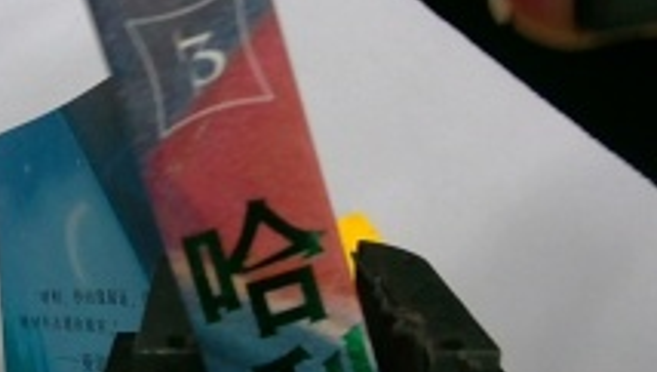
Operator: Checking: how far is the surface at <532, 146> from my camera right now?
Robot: 40.0 centimetres.
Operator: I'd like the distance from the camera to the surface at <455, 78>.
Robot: 41.4 centimetres.
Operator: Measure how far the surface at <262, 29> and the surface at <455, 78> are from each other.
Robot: 35.6 centimetres.
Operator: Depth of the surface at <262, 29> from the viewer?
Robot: 7.0 centimetres.
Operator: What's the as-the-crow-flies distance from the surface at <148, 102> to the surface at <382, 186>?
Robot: 28.3 centimetres.
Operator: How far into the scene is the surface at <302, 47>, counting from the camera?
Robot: 38.9 centimetres.
